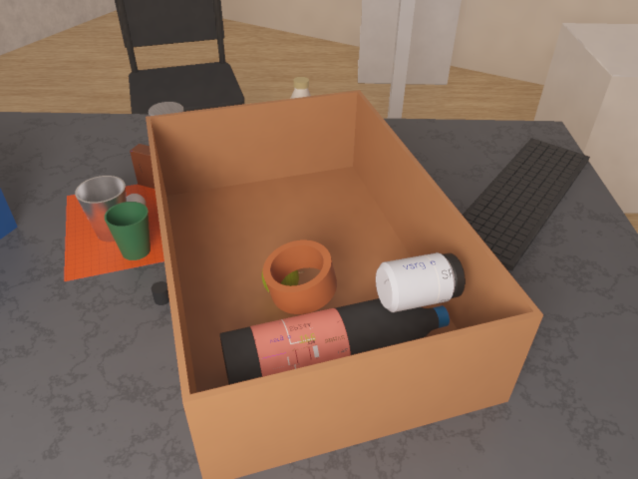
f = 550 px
[INFO] shallower of the cup located at (101, 193) and the bottle located at (323, 337): The bottle
[INFO] straight-line distance the jar located at (420, 280) to the cup located at (101, 193): 0.60 metres
[INFO] nearer of pixel (90, 172) and the jar located at (420, 280): The jar located at (420, 280)
[INFO] pixel (459, 139) depth (from camera): 1.25 metres
[INFO] pixel (334, 344) vs pixel (375, 153) closest: Pixel (334, 344)
[INFO] pixel (516, 355) camera depth: 0.66 metres
